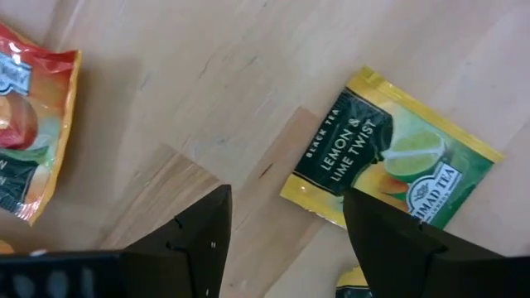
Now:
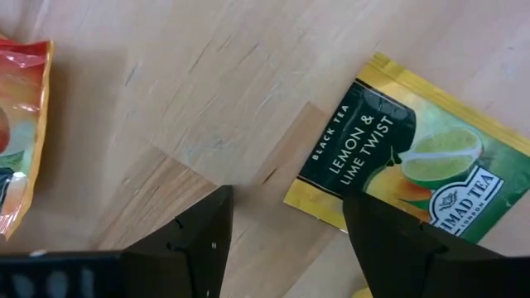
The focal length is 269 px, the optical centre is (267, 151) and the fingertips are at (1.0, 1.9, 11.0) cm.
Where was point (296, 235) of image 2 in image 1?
[289, 225]
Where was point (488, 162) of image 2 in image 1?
[449, 158]
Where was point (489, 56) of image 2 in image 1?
[450, 71]
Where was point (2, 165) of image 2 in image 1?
[27, 159]
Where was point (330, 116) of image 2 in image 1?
[321, 118]
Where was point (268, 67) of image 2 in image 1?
[266, 76]
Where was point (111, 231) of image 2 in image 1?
[122, 220]
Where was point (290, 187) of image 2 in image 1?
[286, 182]
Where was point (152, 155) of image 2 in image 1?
[162, 151]
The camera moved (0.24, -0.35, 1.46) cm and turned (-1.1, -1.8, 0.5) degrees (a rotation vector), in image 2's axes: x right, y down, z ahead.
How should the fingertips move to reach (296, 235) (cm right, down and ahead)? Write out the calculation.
Match in image 1: (289, 225)
Lens distortion: small
Without the rotation = (289, 225) rotated by (1.1, 1.8, -0.5) degrees = (298, 219)
Shift in y = 219 - 235 = -16 px
Pixels from centre = 219 - 151 = 68 px
Depth = (focal length * move down - pixels from centre * move ahead) / shift = (269 * (-0.35) - 68 * 1.46) / (-16) = (-94.15 - 99.28) / (-16) = -193.43 / (-16) = 12.1 cm
Right of the camera = (x - centre x) * depth / focal length = (296 - 267) * 12.1 / 269 = 1.3 cm
Down from the camera = (y - centre y) * depth / focal length = (235 - 151) * 12.1 / 269 = 3.8 cm
Offset = (right, down, depth) - fingertips = (1.3, 3.8, 12.1) - (1.0, 1.9, 11.0) = (0.3, 1.9, 1.1) cm
Would closing now pinch that exact spot? no
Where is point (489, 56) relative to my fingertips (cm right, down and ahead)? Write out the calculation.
Match in image 1: (450, 71)
Lens distortion: small
Without the rotation = (450, 71) rotated by (1.1, 1.8, -0.5) degrees = (463, 62)
Shift in x = 463 - 489 = -26 px
Pixels from centre = 463 - 267 = 196 px
Depth = (focal length * move right - pixels from centre * move ahead) / shift = (269 * 0.24 - 196 * 1.46) / (-26) = (64.56 - 286.16) / (-26) = -221.6 / (-26) = 8.5 cm
Right of the camera = (x - centre x) * depth / focal length = (489 - 267) * 8.5 / 269 = 7.0 cm
Down from the camera = (y - centre y) * depth / focal length = (56 - 151) * 8.5 / 269 = -3.0 cm
Offset = (right, down, depth) - fingertips = (7.0, -3.0, 8.5) - (1.0, 1.9, 11.0) = (6.0, -4.9, -2.5) cm
Would closing now pinch that exact spot? no
